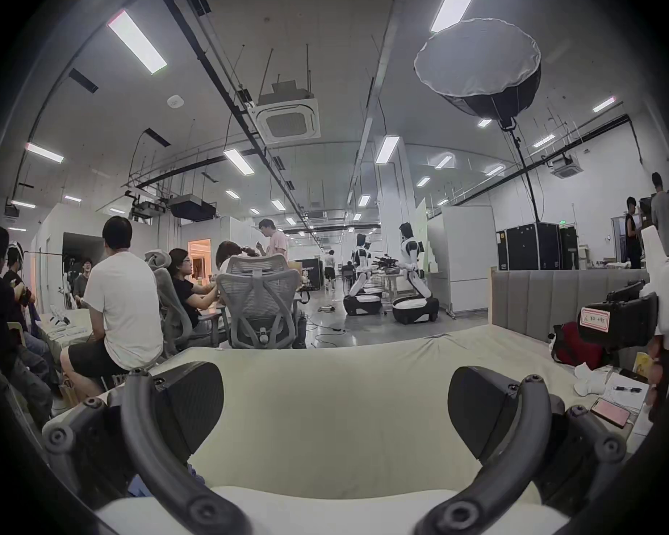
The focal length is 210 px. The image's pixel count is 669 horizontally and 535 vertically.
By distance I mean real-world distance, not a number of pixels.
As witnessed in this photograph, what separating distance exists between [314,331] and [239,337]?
1814mm

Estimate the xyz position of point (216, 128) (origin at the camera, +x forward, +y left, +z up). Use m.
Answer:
(4.116, 3.157, 3.727)

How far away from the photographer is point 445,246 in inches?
118.41

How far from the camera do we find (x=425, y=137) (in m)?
5.48

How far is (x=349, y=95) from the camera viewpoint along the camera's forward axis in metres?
3.72

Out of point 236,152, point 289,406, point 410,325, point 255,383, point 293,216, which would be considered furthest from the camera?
point 293,216

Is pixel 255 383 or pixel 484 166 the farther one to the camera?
pixel 484 166

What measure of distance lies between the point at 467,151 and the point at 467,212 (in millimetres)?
5359

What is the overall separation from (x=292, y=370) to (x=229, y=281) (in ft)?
2.04

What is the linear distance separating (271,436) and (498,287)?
1.35 metres

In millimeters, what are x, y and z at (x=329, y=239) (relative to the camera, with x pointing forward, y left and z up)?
(8175, 203, 1100)

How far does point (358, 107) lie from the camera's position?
418.5 centimetres

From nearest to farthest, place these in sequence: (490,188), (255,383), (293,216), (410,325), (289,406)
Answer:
(289,406) < (255,383) < (410,325) < (490,188) < (293,216)

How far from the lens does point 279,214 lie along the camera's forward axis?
331.94 inches

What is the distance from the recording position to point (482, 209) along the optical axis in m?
2.78

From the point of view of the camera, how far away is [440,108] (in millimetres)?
3968

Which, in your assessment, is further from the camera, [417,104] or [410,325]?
[417,104]

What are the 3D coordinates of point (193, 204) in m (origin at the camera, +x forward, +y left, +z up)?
(5.380, 4.456, 1.992)

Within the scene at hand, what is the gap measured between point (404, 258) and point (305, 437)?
113.31 inches

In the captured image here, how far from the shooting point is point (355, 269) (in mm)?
3993

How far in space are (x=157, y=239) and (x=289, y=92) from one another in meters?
6.72

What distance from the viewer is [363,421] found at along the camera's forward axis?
47.9cm

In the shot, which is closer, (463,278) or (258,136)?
(463,278)
